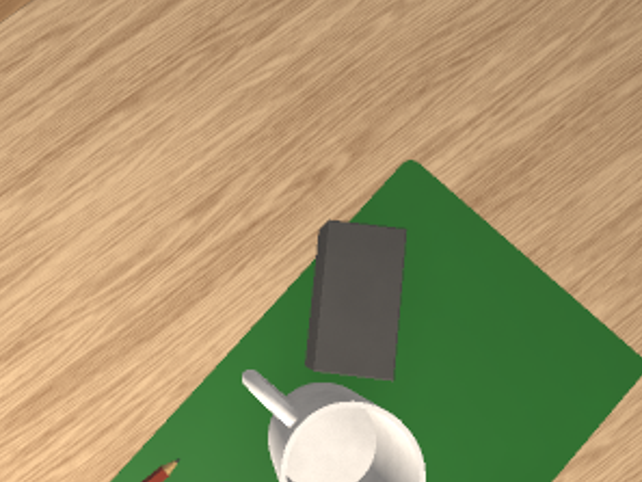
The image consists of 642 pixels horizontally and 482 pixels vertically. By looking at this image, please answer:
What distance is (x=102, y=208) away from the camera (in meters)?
0.42

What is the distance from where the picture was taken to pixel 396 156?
0.46 meters

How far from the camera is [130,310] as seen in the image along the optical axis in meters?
0.41

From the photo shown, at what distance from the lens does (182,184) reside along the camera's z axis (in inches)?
16.87

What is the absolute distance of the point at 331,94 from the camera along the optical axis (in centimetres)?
45.5

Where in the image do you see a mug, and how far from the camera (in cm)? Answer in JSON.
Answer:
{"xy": [342, 463], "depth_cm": 41.7}

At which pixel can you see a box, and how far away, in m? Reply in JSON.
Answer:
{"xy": [355, 299], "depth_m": 0.390}

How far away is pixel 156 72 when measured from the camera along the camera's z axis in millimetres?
436
